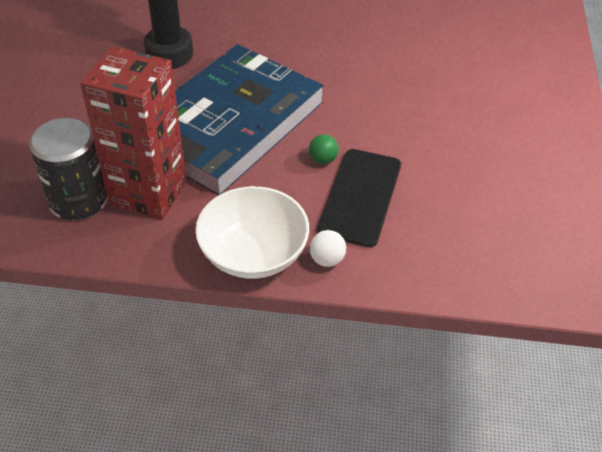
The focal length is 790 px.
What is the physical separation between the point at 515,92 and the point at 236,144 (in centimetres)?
43.1

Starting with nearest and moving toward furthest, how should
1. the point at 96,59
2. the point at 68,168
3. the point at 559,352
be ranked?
the point at 68,168
the point at 96,59
the point at 559,352

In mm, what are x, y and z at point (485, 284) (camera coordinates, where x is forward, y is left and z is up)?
(925, -217, -69)

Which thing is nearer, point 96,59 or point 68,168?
point 68,168

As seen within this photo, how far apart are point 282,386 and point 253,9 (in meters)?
0.811

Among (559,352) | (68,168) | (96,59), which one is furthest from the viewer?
(559,352)

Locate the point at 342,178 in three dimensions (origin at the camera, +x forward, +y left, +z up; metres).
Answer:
(1.023, -0.053, 0.061)

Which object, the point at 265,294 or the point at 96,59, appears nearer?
the point at 265,294

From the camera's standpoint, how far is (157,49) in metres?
1.152

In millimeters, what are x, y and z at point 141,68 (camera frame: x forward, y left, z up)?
(866, 175, 174)

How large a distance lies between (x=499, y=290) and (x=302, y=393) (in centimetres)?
84.5

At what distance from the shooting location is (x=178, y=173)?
0.990 meters

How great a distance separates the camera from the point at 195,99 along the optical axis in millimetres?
1084

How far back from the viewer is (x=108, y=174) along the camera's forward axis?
948 mm

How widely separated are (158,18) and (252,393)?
864mm

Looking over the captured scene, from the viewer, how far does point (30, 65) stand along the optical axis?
3.861 feet

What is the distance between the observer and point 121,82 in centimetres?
84.9

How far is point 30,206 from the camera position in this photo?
3.253 ft

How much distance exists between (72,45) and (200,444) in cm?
83.6

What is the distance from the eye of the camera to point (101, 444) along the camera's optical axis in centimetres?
159.7

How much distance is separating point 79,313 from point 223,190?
3.030 ft

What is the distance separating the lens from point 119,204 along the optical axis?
98.7 centimetres
